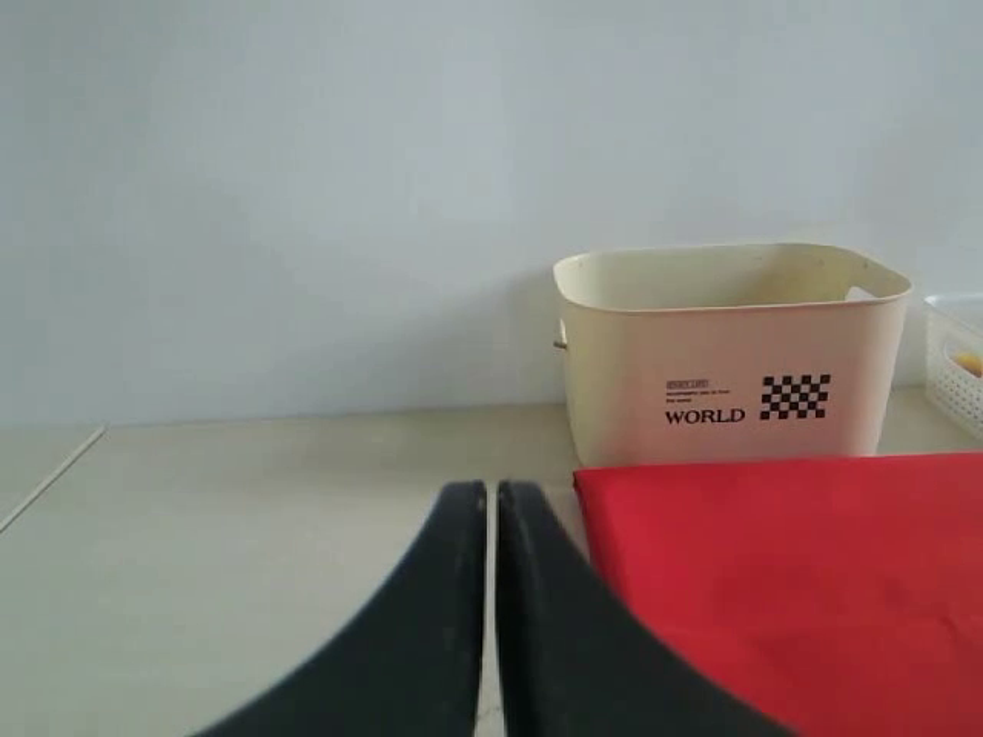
(1) Looking at this photo's reflection in a mirror, which side of the picture is the cloth @ x=799, y=568 on, left or right? Return JSON.
Solution: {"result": "left"}
(2) If the gripper is at the image centre, which way, left or right, must it move in the image to reach the bin @ x=730, y=353? Return JSON.
Solution: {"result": "right"}
(3) If the robot was trying to centre the cloth @ x=799, y=568, did its aim overshoot to the left? Return JSON.
Solution: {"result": "yes"}
